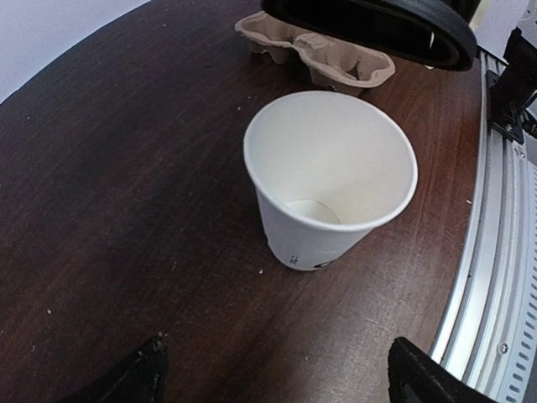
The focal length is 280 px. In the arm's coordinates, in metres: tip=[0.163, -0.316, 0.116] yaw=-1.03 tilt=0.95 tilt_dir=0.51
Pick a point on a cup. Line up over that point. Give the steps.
Cup: pixel (332, 165)
Going straight down, the gripper lands at: (271, 357)
Error right in the image ≈ 0.039 m
Error up in the image ≈ 0.123 m
Image right, in the arm's axes = (cos(yaw), sin(yaw)) = (cos(-1.03), sin(-1.03)) = (0.515, -0.857)
Image up, in the arm's axes = (-sin(yaw), cos(yaw)) = (0.857, 0.515)
Move = error right · image right + error up · image up = 0.039 · (0.515, -0.857) + 0.123 · (0.857, 0.515) = (0.125, 0.030) m
New position = tip + move = (0.163, -0.316) + (0.125, 0.030) = (0.288, -0.286) m
Length of the move = √(0.125² + 0.030²) = 0.129 m
Lined up already (within 0.02 m)? 0.129 ≥ 0.02, so no
